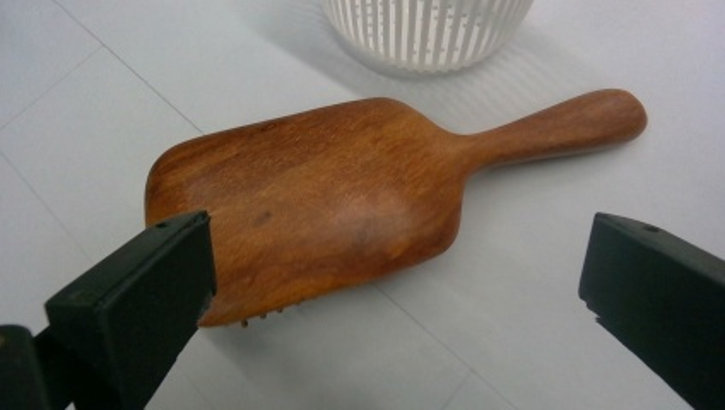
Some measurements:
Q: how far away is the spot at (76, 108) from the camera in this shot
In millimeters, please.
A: Looks like 237 millimeters.
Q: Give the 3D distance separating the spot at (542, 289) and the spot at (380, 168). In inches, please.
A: My estimate is 3.8 inches.
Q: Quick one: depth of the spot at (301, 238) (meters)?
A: I'd say 0.145 meters.
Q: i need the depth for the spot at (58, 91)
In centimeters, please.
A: I'd estimate 24.3 centimeters.
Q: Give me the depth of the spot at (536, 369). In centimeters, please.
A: The camera is 16.4 centimeters from the spot at (536, 369).
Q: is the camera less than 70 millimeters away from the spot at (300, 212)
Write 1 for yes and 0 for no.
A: 0
